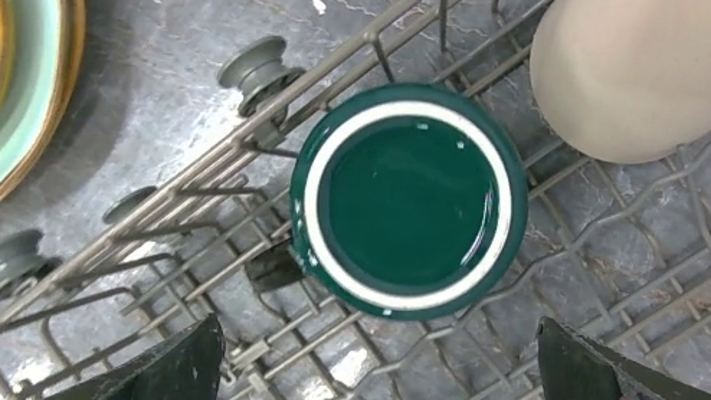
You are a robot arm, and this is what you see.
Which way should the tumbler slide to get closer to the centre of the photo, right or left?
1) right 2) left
2) left
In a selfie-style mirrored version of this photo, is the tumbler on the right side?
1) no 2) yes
1) no
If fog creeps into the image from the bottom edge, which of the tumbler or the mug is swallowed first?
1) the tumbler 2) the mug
2) the mug
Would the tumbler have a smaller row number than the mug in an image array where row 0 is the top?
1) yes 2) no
1) yes
